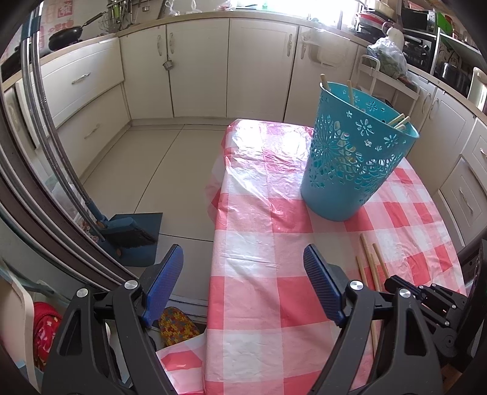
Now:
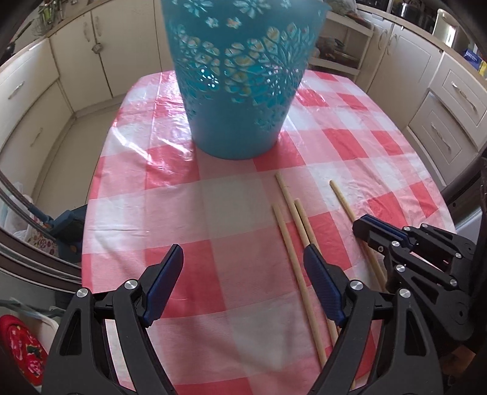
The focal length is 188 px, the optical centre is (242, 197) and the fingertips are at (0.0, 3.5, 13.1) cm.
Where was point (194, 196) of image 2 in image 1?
[310, 243]
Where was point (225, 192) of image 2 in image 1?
[329, 243]
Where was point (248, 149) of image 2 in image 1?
[344, 215]
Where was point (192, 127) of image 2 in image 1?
[303, 189]
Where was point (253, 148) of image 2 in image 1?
[346, 215]
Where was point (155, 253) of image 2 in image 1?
[286, 281]
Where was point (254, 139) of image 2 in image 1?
[351, 210]
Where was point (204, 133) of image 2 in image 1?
[317, 199]
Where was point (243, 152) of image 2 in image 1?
[340, 217]
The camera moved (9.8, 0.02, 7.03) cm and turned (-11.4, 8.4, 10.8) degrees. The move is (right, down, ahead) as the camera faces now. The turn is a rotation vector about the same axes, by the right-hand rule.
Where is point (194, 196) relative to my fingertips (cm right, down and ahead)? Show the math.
Match in image 1: (310, 243)
Lens distortion: too large to triangulate
Depth ~ 16.0 cm
Right of the camera = (x - centre x) * depth / focal length = (194 - 242) * 16.0 / 188 = -4.1 cm
Down from the camera = (y - centre y) * depth / focal length = (196 - 197) * 16.0 / 188 = -0.1 cm
From the fingertips = (right, down, depth) - fingertips = (-4.1, -0.1, 16.0) - (0.0, 3.5, 13.1) = (-4.1, -3.6, 2.9) cm
Between the fingers? no
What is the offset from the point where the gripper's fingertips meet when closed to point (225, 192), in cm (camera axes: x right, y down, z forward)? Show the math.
Match in image 1: (329, 243)
Lens distortion: too large to triangulate
Depth ~ 16.5 cm
Right of the camera = (x - centre x) * depth / focal length = (225 - 242) * 16.5 / 188 = -1.5 cm
Down from the camera = (y - centre y) * depth / focal length = (192 - 197) * 16.5 / 188 = -0.4 cm
From the fingertips = (right, down, depth) - fingertips = (-1.5, -0.4, 16.5) - (0.0, 3.5, 13.1) = (-1.5, -3.9, 3.4) cm
Between the fingers? no
